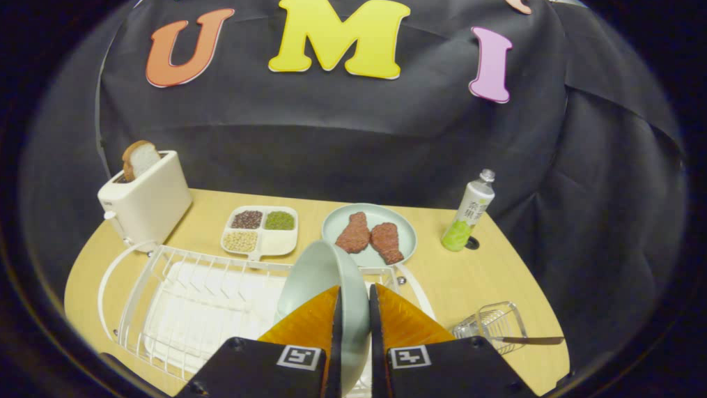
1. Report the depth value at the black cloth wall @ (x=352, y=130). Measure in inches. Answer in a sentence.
That's 21.7 inches.
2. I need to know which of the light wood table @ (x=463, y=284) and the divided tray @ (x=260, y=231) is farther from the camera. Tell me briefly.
The divided tray, by depth.
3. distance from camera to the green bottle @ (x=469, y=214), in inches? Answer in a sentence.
It's roughly 15.3 inches from the lens.
